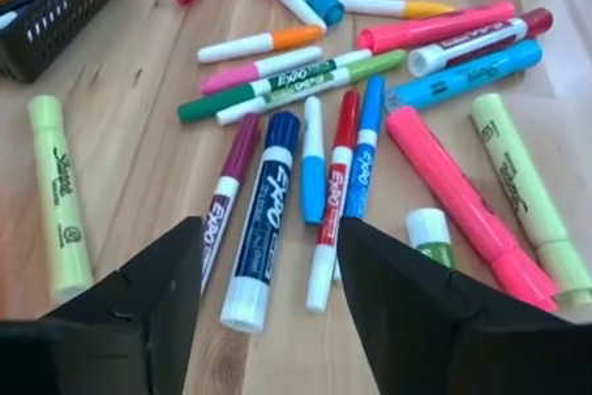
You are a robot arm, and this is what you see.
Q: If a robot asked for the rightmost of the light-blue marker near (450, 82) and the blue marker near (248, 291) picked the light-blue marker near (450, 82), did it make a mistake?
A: No.
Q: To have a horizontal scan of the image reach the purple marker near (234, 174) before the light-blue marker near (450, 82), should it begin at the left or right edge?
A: Left.
